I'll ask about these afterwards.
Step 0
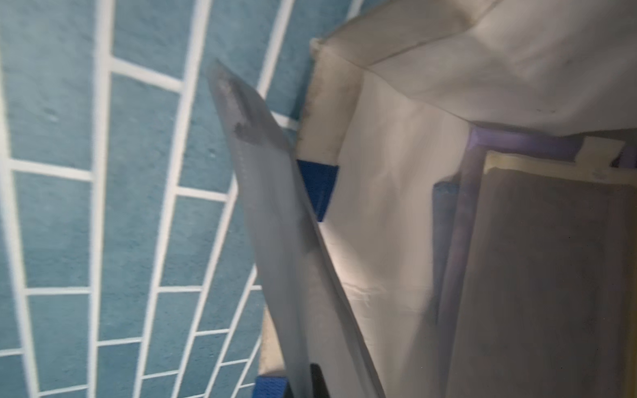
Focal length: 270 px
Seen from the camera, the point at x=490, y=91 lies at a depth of sixteen centimetres.
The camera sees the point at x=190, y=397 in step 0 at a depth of thirty-one centimetres.
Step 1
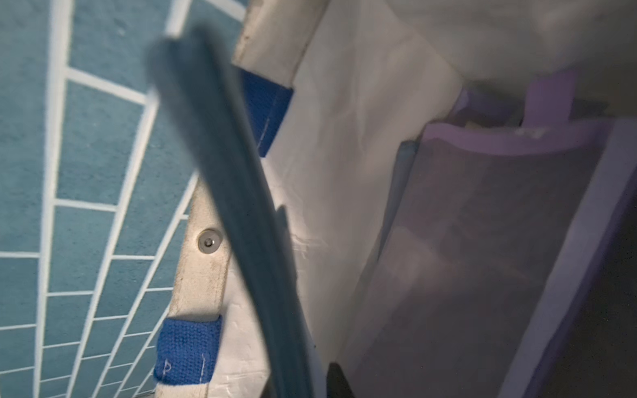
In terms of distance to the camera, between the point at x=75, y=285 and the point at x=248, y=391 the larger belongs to the point at x=75, y=285.
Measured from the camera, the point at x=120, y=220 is twenty centimetres away.
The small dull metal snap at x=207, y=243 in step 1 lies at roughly sixteen centimetres from the camera.
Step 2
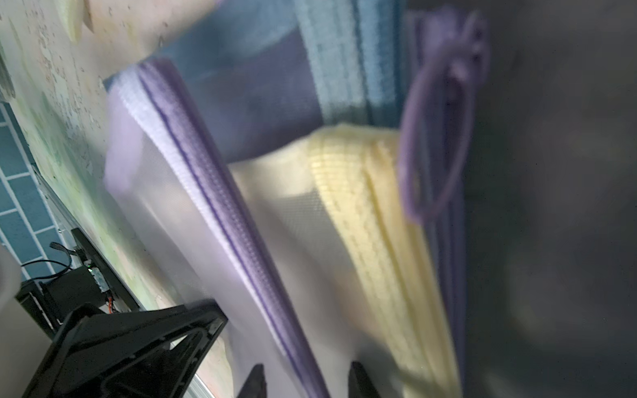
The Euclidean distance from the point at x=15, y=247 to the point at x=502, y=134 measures eighty-three centimetres.
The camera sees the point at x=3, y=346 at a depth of eleven centimetres.
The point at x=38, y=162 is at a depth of forty-five centimetres.
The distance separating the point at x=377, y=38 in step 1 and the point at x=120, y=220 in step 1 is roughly twenty-one centimetres.
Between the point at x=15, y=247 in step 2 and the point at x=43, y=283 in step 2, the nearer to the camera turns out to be the point at x=43, y=283 in step 2.
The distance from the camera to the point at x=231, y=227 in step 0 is twenty-one centimetres.
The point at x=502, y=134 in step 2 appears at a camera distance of five centimetres.
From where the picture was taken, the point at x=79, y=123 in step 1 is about fourteen centimetres away.
